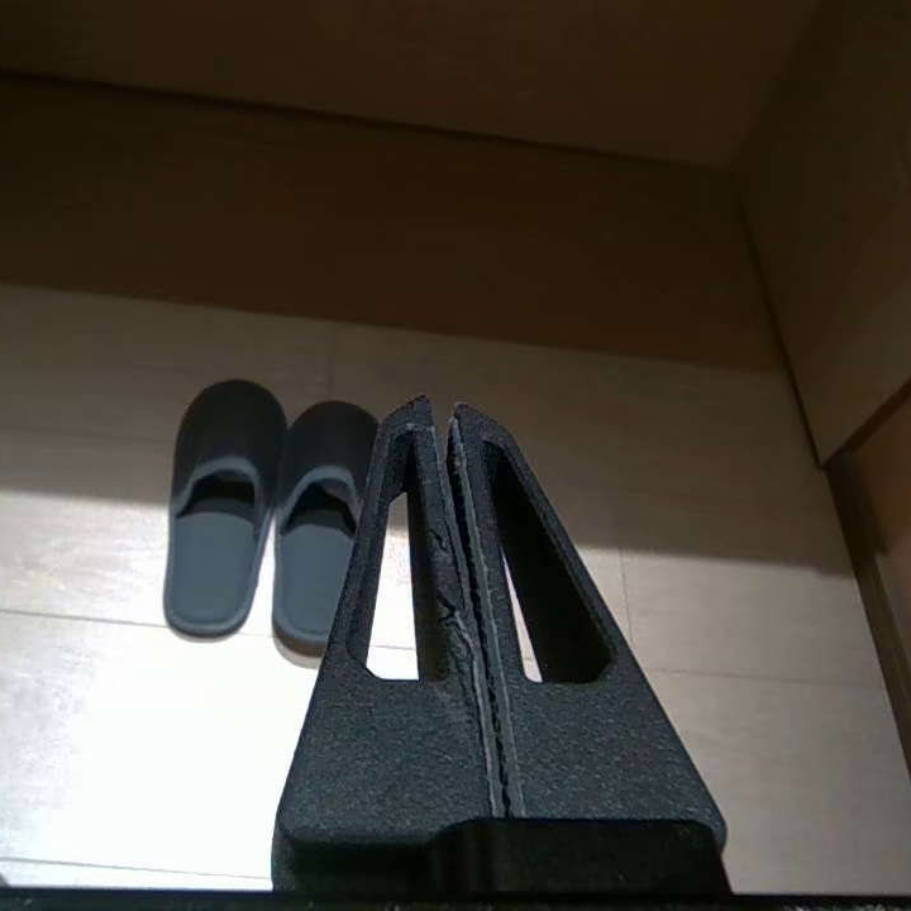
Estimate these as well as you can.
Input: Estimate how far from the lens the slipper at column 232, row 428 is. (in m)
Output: 0.783 m
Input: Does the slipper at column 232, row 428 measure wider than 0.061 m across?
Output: Yep
